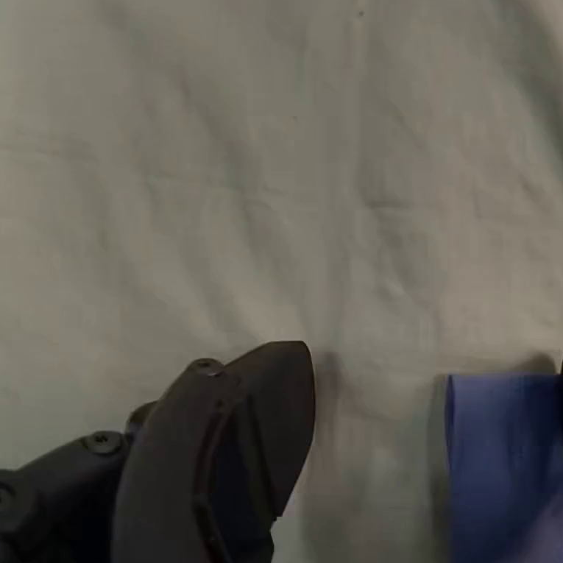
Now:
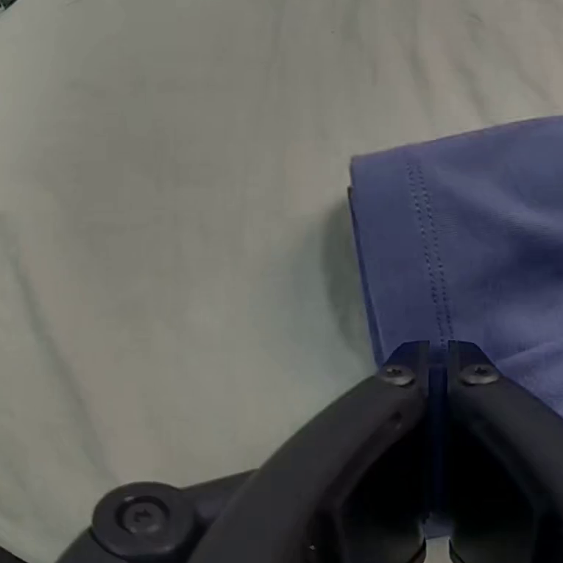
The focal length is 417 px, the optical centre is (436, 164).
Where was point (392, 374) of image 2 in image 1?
on the gripper
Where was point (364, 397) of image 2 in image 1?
on the gripper
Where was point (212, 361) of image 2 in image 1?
out of view
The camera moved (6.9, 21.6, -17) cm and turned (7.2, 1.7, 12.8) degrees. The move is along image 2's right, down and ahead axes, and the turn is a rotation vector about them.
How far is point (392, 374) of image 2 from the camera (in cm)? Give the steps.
Match in image 1: it moves with the camera, so can't triangulate
Depth ≈ 8.8 cm
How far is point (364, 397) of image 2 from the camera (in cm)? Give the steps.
Match in image 1: it moves with the camera, so can't triangulate
Depth ≈ 7.9 cm
